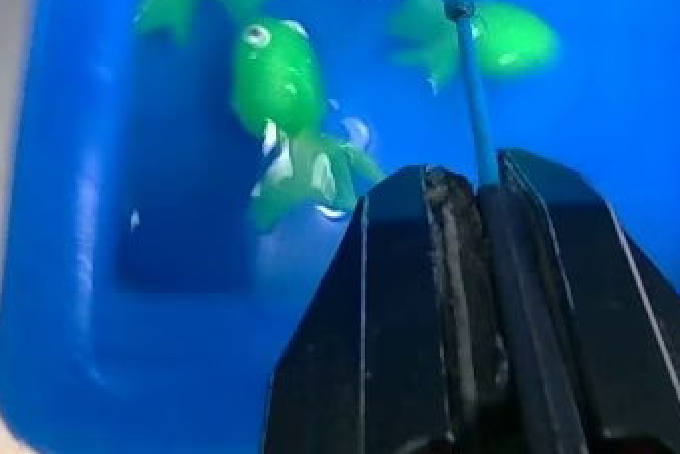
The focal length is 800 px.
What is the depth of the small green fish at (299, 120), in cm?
15.8
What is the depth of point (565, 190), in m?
0.08
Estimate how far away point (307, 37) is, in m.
0.16
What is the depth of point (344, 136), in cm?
16.3
